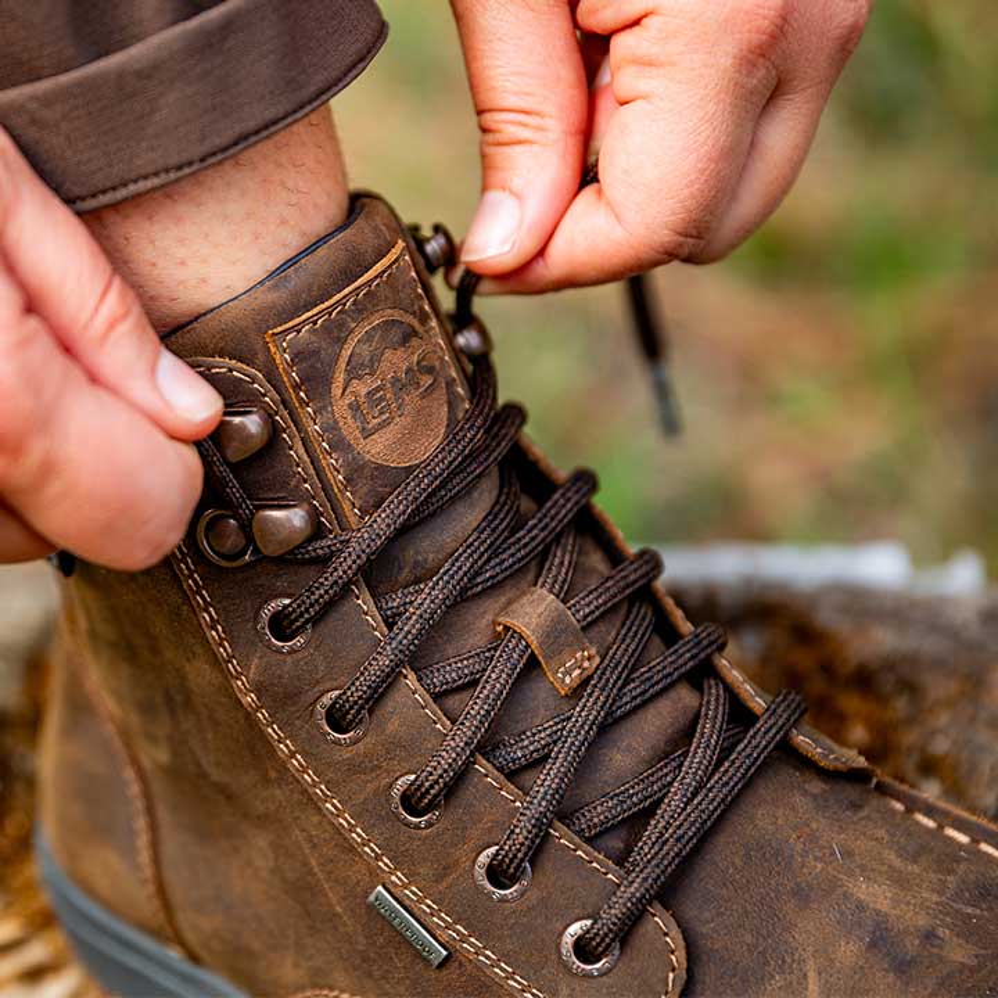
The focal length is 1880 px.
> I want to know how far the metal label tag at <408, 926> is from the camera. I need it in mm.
Roughly 363 millimeters.
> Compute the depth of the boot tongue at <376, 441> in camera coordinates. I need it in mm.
The depth is 354 millimeters.
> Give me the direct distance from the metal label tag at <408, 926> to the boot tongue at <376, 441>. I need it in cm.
Roughly 9.4 centimeters.
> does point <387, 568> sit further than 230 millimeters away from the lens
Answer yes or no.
yes
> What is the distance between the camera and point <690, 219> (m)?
Estimated at 0.373 meters.
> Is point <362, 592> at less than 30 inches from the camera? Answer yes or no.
yes
